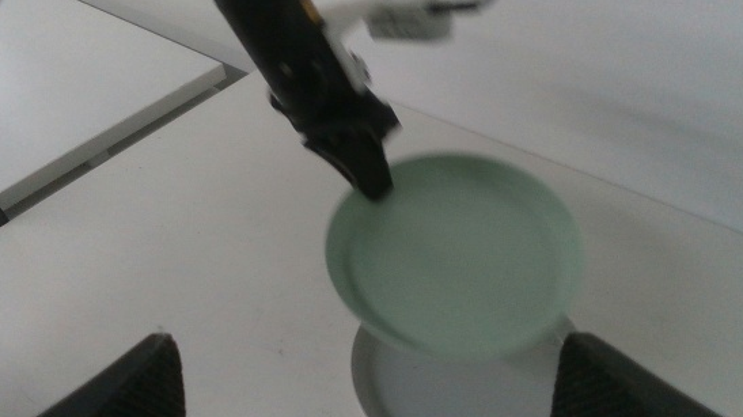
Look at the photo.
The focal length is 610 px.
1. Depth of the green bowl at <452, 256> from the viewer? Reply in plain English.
Roughly 0.446 m.
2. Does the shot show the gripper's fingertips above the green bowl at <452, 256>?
No.
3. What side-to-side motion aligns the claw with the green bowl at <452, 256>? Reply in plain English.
Estimate: 0.076 m right.
